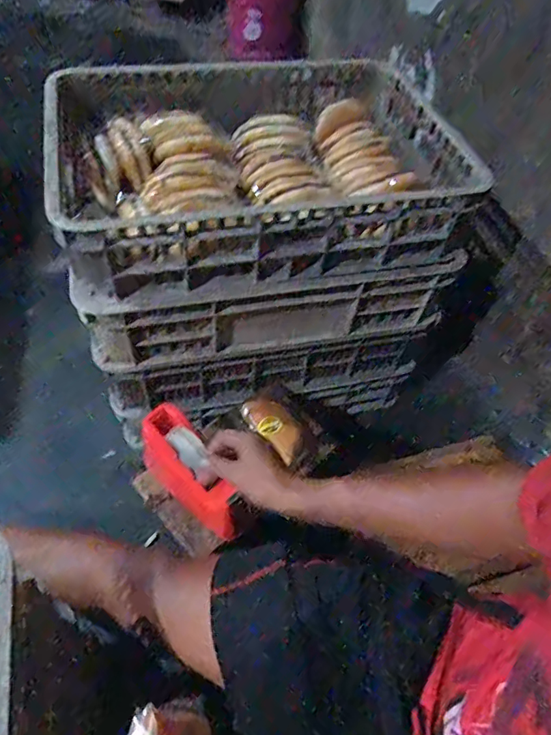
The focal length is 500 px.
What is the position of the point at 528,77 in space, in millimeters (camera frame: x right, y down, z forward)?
(306, -351, 605)

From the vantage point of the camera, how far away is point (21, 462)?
3.258 feet

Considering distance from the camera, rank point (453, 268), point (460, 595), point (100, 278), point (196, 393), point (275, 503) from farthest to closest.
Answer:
point (196, 393), point (453, 268), point (100, 278), point (275, 503), point (460, 595)

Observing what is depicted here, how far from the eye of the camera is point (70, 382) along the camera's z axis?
3.305ft

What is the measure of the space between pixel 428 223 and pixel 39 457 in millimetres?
845

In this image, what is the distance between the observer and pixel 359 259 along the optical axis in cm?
78.0

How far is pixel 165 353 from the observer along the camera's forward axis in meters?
0.822

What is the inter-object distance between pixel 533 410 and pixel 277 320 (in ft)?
1.517

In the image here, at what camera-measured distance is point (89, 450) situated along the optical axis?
3.333 ft

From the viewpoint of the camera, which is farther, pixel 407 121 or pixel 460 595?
pixel 407 121

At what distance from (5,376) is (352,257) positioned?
72.0 cm

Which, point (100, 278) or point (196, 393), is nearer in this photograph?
point (100, 278)

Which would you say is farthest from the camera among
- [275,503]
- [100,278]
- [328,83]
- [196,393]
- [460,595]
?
[328,83]

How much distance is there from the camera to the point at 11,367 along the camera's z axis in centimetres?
100.2

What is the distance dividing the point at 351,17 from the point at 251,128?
0.248 metres

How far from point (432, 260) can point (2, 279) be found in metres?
0.812

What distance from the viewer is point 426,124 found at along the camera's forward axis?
915 millimetres

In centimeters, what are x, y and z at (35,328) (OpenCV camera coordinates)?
(-48.0, -7.8, 100.1)

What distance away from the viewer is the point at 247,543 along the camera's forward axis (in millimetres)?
590

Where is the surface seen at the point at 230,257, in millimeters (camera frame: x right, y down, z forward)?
(-64, -158, 714)

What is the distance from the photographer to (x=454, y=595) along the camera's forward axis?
0.466 metres

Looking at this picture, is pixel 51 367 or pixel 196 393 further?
pixel 51 367

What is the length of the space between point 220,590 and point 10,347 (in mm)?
704
